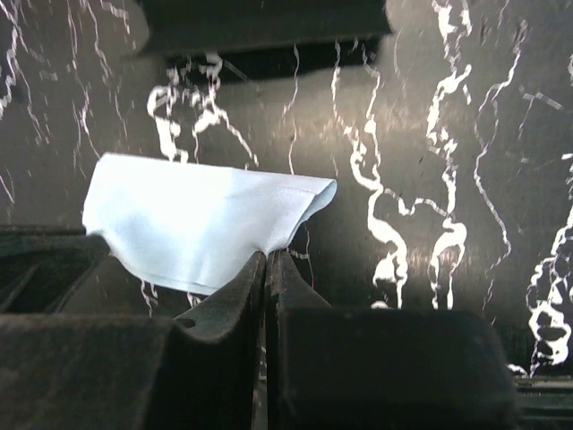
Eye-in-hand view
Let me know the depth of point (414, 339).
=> about 0.033 m
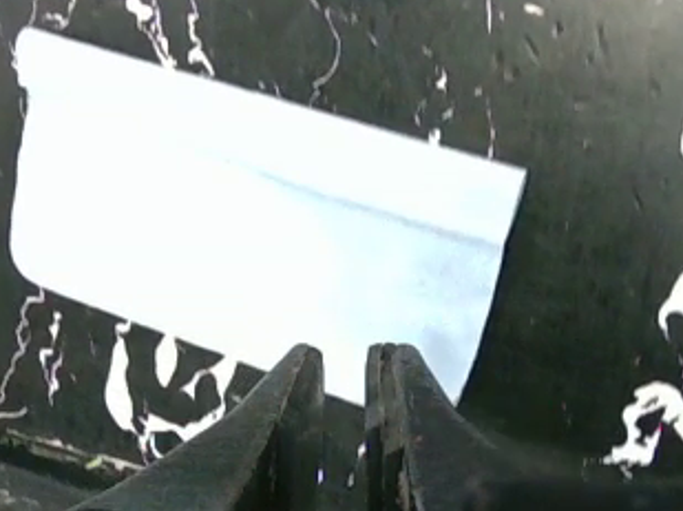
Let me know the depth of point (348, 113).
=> about 0.209 m
